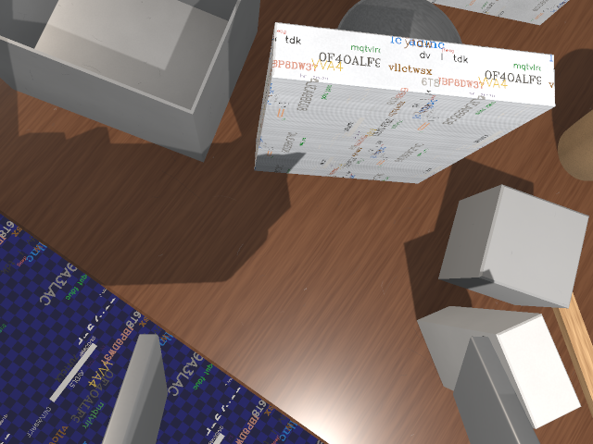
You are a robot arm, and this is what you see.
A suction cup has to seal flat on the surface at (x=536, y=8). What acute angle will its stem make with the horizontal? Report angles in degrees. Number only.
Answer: 0
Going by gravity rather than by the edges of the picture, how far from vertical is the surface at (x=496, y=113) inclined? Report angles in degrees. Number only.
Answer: 0
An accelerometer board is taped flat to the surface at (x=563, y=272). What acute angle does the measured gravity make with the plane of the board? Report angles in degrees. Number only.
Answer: 90
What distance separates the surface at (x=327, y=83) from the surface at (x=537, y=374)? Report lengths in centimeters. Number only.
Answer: 16.2
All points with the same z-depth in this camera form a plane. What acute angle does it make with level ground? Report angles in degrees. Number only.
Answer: 11
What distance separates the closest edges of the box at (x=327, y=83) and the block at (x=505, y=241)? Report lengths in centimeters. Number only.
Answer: 3.1
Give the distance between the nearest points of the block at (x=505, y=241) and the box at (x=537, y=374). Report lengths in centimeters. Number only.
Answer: 1.5
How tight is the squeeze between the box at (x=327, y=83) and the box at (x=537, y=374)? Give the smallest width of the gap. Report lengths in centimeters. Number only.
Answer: 8.5
